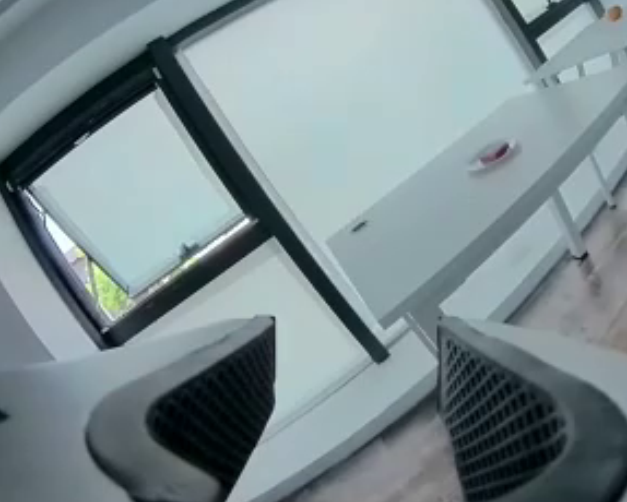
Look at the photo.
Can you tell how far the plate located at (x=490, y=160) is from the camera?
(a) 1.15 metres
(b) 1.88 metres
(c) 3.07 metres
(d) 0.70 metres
d

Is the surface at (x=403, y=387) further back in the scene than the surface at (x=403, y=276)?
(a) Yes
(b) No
a

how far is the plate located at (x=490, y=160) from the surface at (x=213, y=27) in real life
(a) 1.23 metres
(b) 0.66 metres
a

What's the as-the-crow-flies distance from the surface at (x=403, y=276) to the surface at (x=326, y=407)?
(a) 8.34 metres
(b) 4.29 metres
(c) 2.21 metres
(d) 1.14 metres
d

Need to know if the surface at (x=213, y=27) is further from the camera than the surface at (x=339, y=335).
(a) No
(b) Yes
a

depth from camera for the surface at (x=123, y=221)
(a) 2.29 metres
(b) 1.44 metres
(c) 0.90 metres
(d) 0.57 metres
b

